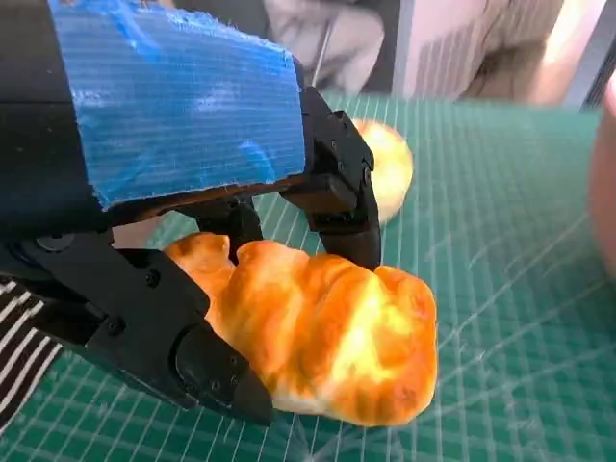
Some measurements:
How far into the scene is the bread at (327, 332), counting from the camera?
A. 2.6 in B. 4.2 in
B.
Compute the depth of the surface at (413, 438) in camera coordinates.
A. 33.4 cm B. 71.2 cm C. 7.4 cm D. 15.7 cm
D.
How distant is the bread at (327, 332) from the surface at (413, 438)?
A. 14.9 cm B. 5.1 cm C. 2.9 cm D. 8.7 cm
D.
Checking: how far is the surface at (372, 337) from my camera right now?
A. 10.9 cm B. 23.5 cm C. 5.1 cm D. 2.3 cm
A.
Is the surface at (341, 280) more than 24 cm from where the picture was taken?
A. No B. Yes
A.
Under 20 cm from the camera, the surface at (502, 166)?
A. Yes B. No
B.
